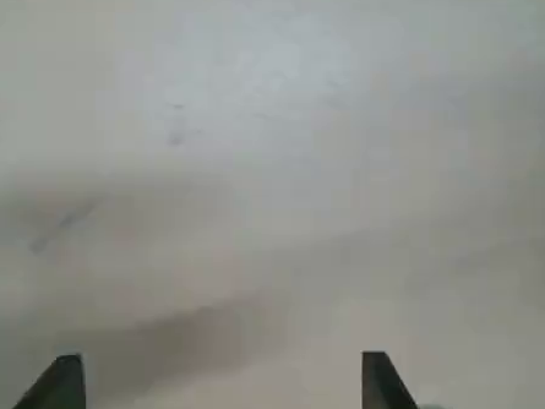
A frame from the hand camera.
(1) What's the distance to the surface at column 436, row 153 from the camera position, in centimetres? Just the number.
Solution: 27.1
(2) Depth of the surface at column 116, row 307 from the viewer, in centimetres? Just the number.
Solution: 24.3
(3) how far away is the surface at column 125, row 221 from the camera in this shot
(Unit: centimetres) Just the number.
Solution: 23.8
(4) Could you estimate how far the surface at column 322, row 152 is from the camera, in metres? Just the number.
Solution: 0.256
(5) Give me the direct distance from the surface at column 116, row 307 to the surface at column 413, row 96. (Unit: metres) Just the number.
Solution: 0.195
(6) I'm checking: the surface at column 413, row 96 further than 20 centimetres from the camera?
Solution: Yes.
